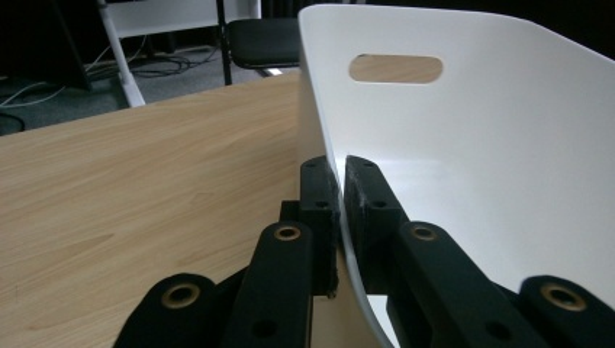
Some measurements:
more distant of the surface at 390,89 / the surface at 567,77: the surface at 390,89
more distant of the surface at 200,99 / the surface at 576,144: the surface at 200,99
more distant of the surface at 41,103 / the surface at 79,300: the surface at 41,103
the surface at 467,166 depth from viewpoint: 304 millimetres
